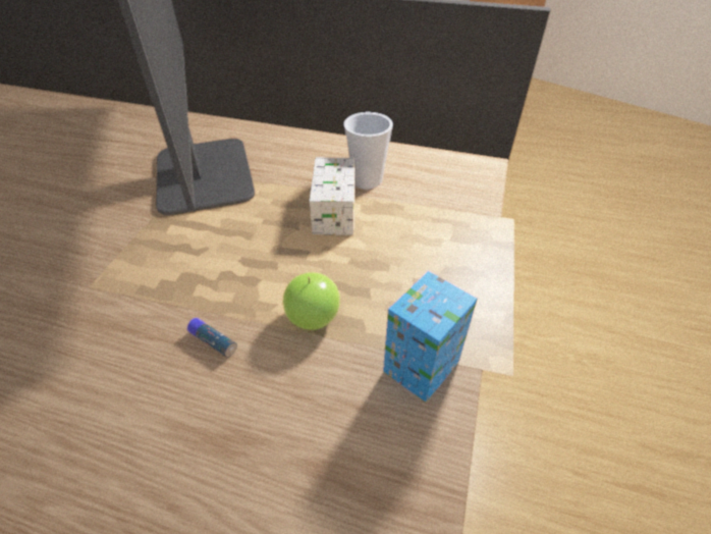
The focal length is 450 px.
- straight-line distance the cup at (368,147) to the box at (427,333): 16.0 inches
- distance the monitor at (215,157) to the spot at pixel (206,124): 6.3 inches
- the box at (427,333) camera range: 17.3 inches
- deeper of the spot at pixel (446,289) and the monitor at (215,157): the monitor at (215,157)
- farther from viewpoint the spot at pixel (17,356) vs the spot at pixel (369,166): the spot at pixel (369,166)
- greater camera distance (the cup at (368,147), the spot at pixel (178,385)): the cup at (368,147)
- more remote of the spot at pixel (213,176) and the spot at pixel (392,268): the spot at pixel (213,176)
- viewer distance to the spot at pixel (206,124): 38.9 inches
